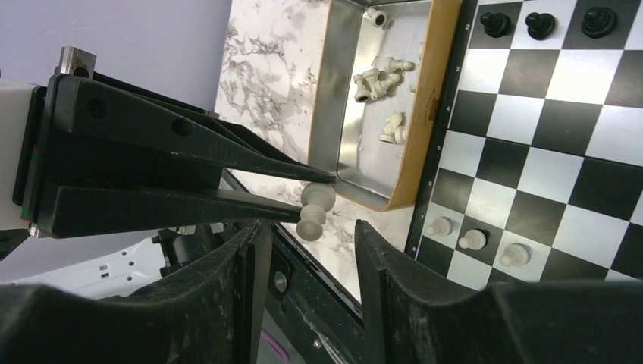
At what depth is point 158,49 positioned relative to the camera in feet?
1.863

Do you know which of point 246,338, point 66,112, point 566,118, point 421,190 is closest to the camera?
point 246,338

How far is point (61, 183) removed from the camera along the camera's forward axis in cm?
12.8

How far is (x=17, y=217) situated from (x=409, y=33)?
31.0cm

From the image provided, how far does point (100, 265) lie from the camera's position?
395mm

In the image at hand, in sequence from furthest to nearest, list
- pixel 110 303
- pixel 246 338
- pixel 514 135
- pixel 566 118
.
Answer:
pixel 514 135 > pixel 566 118 > pixel 246 338 > pixel 110 303

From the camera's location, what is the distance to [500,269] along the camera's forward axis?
0.248 m

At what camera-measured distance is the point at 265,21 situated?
48.2 cm

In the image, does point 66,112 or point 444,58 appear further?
point 444,58

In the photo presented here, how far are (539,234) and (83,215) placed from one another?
265mm

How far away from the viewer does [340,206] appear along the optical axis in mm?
393

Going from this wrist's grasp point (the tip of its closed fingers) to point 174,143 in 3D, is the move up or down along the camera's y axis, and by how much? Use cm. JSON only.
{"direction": "up", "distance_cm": 3.7}

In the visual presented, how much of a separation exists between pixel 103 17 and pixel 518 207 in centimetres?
61.2

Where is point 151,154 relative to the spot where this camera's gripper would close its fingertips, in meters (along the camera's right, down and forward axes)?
(-0.078, -0.033, 0.010)

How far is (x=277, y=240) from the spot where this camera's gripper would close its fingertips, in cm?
35.5

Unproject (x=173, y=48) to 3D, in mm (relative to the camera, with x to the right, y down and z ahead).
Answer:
(-268, -240, 581)

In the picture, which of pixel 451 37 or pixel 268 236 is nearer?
pixel 268 236

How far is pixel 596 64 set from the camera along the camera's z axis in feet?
0.650

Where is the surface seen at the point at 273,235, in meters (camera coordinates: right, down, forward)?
(-0.076, 0.078, 0.499)

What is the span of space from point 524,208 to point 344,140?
0.199 metres

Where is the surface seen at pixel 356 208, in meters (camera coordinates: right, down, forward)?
(0.037, 0.027, 0.375)

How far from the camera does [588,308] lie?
31 mm

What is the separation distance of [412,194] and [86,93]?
0.247m

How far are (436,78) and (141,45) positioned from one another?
1.675 ft

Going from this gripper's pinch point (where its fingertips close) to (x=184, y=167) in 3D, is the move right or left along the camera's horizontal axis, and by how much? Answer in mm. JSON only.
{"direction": "left", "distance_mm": 69}

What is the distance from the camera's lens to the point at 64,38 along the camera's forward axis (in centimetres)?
48.4
